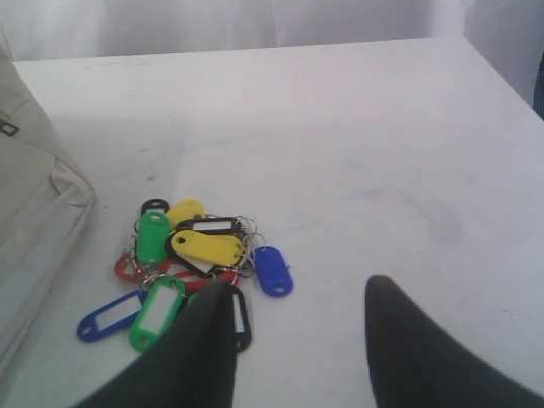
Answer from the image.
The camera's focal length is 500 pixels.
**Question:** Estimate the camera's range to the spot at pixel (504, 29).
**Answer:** 743 mm

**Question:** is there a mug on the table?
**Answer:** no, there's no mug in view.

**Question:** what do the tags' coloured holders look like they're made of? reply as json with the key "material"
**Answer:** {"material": "plastic"}

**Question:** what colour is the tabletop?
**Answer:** white or pale grey

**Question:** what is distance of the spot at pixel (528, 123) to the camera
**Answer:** 490 mm

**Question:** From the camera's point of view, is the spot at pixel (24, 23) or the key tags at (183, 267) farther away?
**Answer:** The spot at pixel (24, 23)

